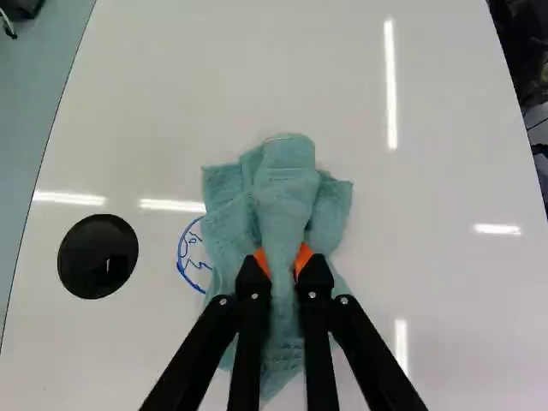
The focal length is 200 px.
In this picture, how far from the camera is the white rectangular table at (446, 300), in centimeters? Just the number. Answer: 20.3
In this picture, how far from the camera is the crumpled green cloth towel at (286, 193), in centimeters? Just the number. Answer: 15.6
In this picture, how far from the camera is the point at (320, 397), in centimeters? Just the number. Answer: 7.8
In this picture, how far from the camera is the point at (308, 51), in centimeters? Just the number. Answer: 26.6
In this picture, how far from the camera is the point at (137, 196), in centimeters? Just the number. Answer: 22.6
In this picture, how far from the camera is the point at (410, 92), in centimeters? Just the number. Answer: 25.4
